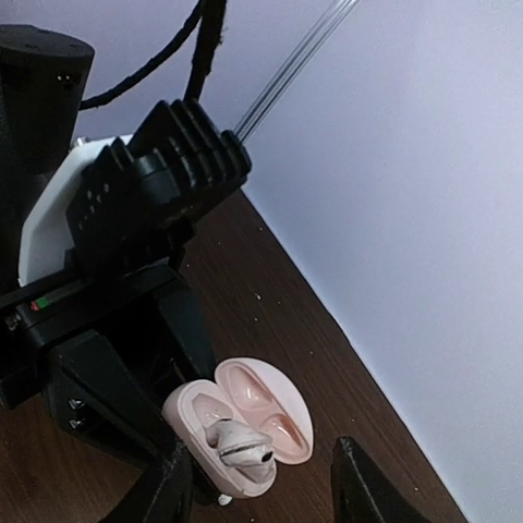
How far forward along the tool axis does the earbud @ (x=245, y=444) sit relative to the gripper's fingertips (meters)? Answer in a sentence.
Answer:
Looking down the gripper's axis, the fingertips are behind the earbud @ (x=245, y=444) by 0.010 meters.
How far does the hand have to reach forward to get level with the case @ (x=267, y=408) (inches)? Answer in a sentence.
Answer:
In the gripper's forward direction, the gap from the tips to the case @ (x=267, y=408) measures 1.2 inches.
